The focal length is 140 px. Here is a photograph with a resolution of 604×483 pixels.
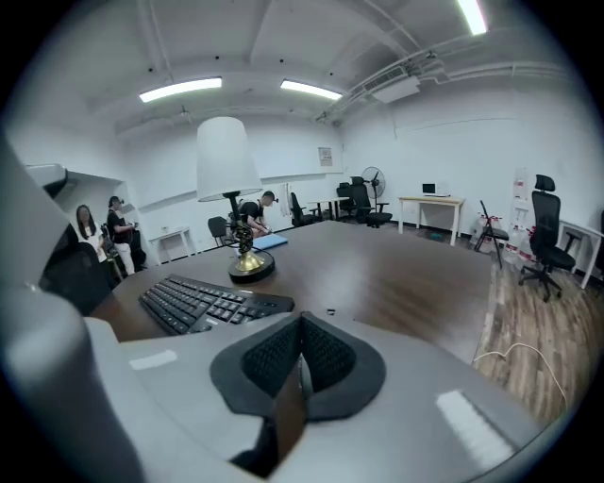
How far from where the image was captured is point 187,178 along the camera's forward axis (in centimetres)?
265.2

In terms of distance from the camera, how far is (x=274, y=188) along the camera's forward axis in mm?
3750

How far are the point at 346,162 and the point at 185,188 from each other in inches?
188.05

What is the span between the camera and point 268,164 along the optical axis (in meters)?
3.449

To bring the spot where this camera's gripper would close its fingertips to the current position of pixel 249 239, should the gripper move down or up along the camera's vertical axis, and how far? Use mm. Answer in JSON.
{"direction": "up", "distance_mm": 60}

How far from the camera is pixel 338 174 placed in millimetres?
4548

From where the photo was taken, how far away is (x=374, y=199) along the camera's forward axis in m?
3.721

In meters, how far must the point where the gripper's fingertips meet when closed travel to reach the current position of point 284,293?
0.192

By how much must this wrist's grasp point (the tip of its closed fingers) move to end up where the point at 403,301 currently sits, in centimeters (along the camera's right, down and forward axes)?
(18.7, 5.2, 10.2)

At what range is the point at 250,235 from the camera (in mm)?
376

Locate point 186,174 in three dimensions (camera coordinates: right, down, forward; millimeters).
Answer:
(-2687, -1589, 2612)

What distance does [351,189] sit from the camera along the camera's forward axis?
2733 millimetres

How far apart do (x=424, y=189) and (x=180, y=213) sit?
210.50 inches

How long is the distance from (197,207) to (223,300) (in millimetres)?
3740

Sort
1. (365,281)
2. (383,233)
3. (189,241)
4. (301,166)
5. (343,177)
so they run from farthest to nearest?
(343,177) → (301,166) → (189,241) → (383,233) → (365,281)

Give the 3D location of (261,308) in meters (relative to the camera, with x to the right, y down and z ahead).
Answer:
(-0.065, 0.110, 0.219)

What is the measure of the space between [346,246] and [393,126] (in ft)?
13.591

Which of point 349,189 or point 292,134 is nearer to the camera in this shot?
point 292,134

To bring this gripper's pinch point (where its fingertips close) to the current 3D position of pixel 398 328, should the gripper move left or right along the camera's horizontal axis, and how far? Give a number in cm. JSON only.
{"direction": "right", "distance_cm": 14.7}

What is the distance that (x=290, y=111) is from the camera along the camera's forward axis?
9.349 ft

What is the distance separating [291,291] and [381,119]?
463.2 cm

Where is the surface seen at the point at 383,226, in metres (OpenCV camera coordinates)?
(2.075, -0.377, 3.287)

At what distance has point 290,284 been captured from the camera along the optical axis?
0.318 metres

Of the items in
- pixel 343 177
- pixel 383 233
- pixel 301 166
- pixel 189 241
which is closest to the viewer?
pixel 383 233

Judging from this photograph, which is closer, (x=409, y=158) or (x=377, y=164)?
(x=409, y=158)

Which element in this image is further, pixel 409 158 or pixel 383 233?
pixel 409 158

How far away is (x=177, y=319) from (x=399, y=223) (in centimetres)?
312.9
